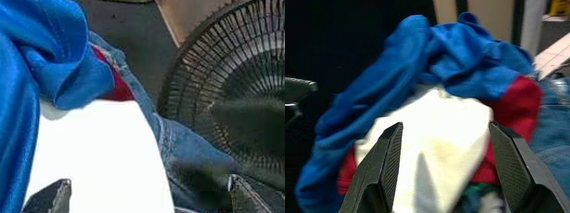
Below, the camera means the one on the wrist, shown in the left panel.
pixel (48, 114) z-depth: 21.6 cm
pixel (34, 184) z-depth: 18.4 cm
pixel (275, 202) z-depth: 9.5 cm
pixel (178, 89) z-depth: 61.5 cm
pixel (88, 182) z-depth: 20.5 cm
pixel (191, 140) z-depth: 33.5 cm
